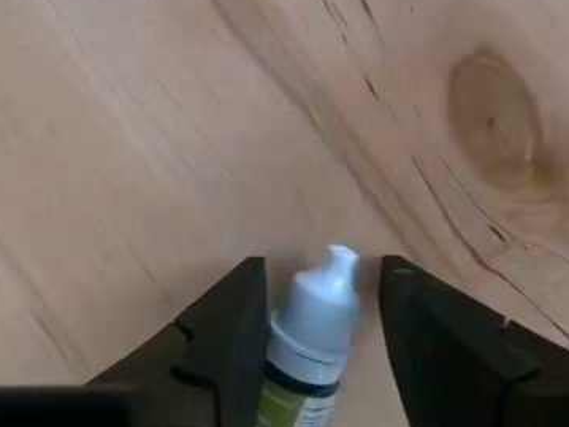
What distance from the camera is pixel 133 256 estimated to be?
10.3cm

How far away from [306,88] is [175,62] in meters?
0.03

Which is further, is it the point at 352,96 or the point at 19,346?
the point at 19,346

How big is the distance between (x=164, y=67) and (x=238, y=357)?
54 millimetres

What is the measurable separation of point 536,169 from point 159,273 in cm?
7.2

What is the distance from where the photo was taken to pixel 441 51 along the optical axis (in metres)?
0.08

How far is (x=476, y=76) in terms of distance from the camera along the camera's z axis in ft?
0.28

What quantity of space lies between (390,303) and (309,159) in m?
0.03

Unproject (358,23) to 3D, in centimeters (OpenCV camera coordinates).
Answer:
(1.3, -3.2, 8.6)

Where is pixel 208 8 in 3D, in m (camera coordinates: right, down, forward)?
(-0.014, -0.036, 0.089)

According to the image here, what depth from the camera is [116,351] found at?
10.9cm

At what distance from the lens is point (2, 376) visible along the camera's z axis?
0.380 ft

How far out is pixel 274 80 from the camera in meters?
0.09

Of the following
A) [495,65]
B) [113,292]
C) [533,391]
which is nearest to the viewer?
[533,391]

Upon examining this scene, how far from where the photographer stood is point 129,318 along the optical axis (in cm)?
10.7

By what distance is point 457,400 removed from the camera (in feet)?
0.23

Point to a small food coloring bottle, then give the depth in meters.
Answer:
(308, 340), 0.090 meters
